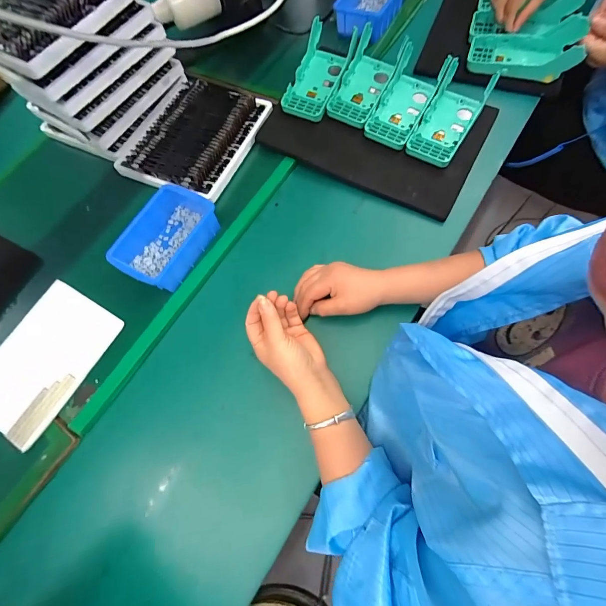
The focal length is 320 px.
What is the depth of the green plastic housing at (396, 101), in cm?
53.8
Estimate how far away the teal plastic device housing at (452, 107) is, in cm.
51.9
